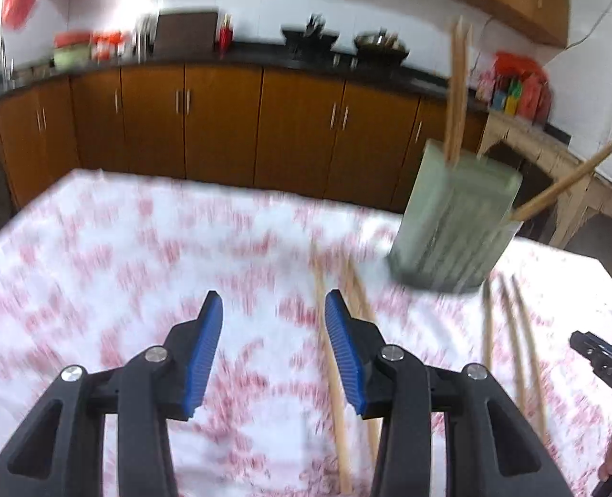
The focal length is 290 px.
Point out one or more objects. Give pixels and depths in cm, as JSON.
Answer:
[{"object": "red-flowered tablecloth", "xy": [85, 279], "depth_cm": 23.3}, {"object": "pale green utensil holder", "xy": [457, 222], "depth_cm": 25.5}]

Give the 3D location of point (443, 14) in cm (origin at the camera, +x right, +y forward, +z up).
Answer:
(96.3, 129.9, 148.3)

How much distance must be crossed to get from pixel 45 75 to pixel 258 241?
1.65 meters

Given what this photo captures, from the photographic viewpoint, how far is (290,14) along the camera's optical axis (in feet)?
4.46

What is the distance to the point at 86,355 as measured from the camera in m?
0.18

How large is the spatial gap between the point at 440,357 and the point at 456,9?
7.039 feet

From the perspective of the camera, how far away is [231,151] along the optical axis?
1.38 metres

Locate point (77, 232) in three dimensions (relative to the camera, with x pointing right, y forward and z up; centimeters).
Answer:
(-27.7, 27.9, 1.5)

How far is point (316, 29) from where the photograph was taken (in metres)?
1.09

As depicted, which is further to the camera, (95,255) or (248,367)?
(95,255)

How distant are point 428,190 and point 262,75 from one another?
46.55 inches

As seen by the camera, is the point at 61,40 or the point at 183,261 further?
the point at 61,40

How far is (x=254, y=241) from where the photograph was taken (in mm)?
332

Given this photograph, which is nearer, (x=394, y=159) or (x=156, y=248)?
(x=156, y=248)

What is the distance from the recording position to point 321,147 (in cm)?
137.3

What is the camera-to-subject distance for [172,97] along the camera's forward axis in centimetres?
117.9

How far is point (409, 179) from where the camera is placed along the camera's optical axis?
147.6 centimetres

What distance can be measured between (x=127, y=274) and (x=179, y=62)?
4.196 feet
